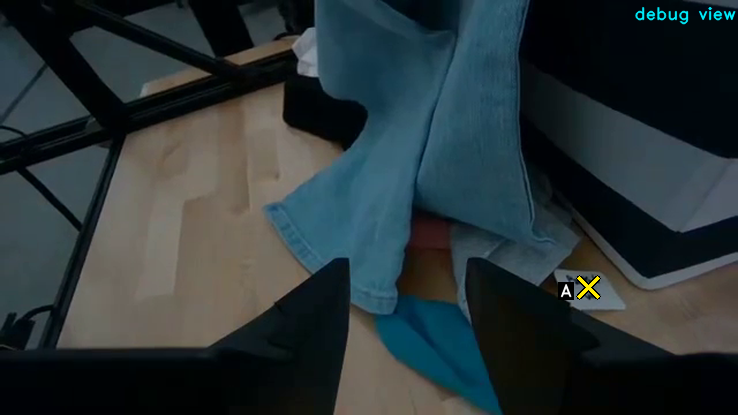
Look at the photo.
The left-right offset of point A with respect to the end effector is 7 in to the right.
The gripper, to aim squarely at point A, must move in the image down.
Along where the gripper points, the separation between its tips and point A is 7 in.
